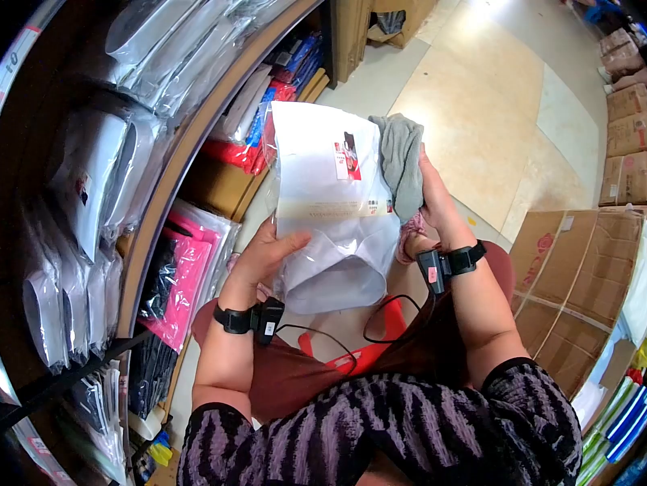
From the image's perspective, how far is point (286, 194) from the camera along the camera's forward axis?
28.0cm

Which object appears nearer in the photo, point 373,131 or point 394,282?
point 373,131

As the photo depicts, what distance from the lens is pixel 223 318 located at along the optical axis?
1.051ft

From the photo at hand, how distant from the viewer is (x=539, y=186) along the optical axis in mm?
810

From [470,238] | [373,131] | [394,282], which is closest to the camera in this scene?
[470,238]

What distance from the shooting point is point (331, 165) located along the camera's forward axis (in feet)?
0.977

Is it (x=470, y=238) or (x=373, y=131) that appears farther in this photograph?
(x=373, y=131)

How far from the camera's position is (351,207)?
0.323 m

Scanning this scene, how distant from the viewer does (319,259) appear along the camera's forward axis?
0.333m

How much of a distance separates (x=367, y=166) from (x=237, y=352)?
329 mm

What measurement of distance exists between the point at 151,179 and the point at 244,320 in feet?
0.873

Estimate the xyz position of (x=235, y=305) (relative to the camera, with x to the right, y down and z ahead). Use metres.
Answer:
(-0.121, 0.085, 0.319)

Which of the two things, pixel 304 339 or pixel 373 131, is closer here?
pixel 373 131

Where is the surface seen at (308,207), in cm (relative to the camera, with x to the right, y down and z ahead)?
(-1.8, -4.3, 29.9)

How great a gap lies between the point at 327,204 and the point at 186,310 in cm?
44.0

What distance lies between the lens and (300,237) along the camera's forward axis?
1.042ft

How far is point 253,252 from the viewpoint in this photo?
1.008 ft

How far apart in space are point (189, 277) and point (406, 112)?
0.905 meters

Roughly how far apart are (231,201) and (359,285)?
0.505 meters

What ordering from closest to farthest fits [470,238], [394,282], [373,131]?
[470,238] < [373,131] < [394,282]

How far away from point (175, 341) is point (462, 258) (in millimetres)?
642

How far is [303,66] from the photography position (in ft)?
1.934

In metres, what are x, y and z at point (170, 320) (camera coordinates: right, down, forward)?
(-0.372, 0.184, 0.501)
